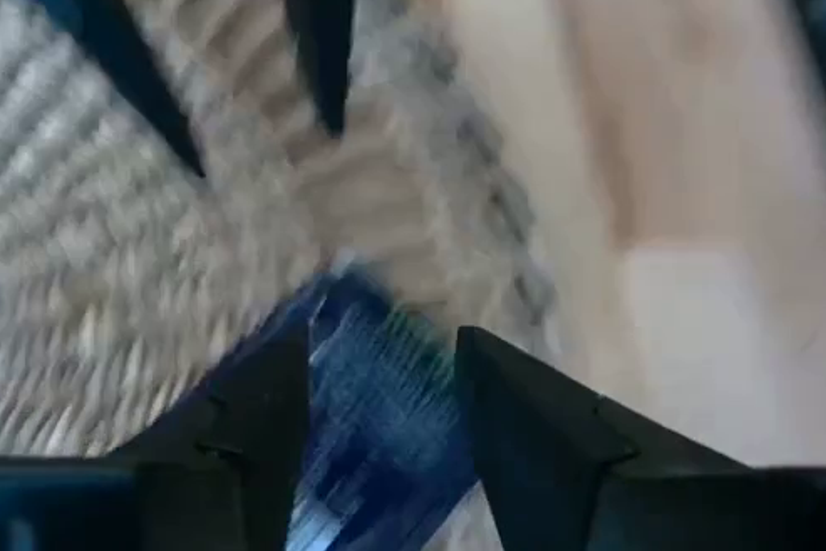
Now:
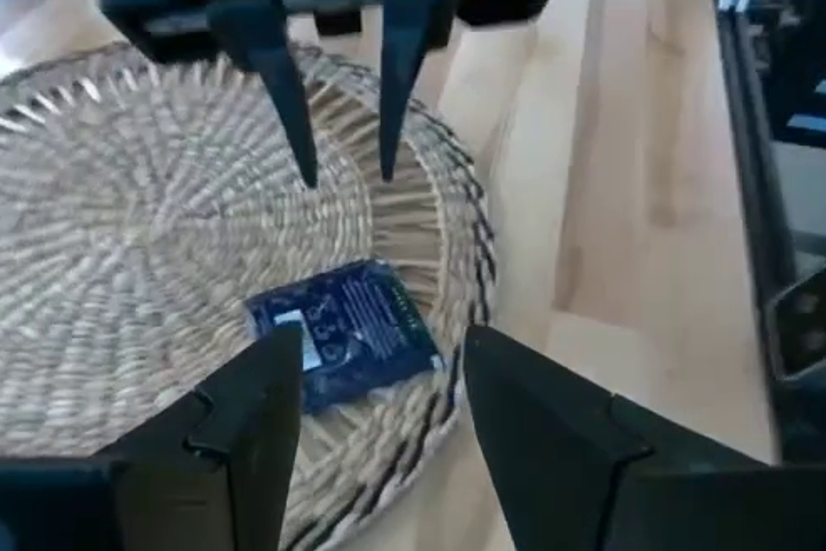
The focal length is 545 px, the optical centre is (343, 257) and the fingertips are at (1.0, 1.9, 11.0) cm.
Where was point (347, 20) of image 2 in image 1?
out of view
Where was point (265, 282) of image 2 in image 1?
[140, 387]
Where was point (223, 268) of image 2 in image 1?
[38, 386]
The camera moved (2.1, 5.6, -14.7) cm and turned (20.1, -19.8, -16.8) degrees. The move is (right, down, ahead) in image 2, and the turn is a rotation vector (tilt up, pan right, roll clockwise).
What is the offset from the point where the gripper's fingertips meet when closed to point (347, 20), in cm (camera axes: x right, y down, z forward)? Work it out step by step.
Match in image 1: out of view, so can't triangulate
Depth ≈ 24.6 cm
Right of the camera = (x - centre x) · depth / focal length = (347 - 343) · 24.6 / 545 = 0.2 cm
Down from the camera = (y - centre y) · depth / focal length = (20 - 257) · 24.6 / 545 = -10.7 cm
From the fingertips = (right, down, depth) - fingertips = (0.2, -10.7, 24.6) - (1.0, 1.9, 11.0) = (-0.8, -12.6, 13.6) cm
Between the fingers? no
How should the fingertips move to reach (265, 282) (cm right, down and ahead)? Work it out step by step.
Match in image 1: (140, 387)
Lens distortion: small
Corrected for the turn = (140, 387) rotated by (-20.1, 19.8, 16.8) degrees = (264, 550)
Shift in y = 550 - 282 = 268 px
Pixels from centre = 550 - 257 = 293 px
Depth = (focal length · move down - pixels from centre · move ahead) / shift = (545 · 5.6 - 293 · (-14.7)) / 268 = (3052 - (-4307.1)) / 268 = 7359.1 / 268 = 27.5 cm
Right of the camera = (x - centre x) · depth / focal length = (265 - 343) · 27.5 / 545 = -3.9 cm
Down from the camera = (y - centre y) · depth / focal length = (282 - 257) · 27.5 / 545 = 1.3 cm
From the fingertips = (right, down, depth) - fingertips = (-3.9, 1.3, 27.5) - (1.0, 1.9, 11.0) = (-4.9, -0.6, 16.5) cm
Between the fingers? no
